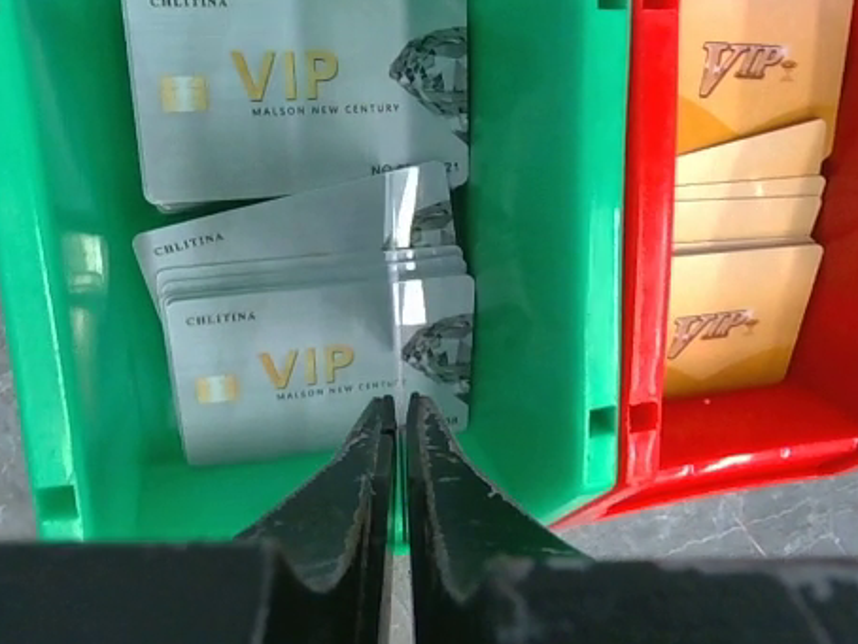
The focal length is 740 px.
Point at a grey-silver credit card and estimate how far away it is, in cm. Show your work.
Location: (274, 369)
Edges: (175, 384), (472, 351)
Size in pixels = √((472 - 175)² + (384 - 351)²) = 299 px
Real size ≈ 8.5 cm
Depth = focal length · real size / size in pixels = 740 · 8.5 / 299 = 21.0 cm
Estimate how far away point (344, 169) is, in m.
0.198
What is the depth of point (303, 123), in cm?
19.2
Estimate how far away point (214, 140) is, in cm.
18.8
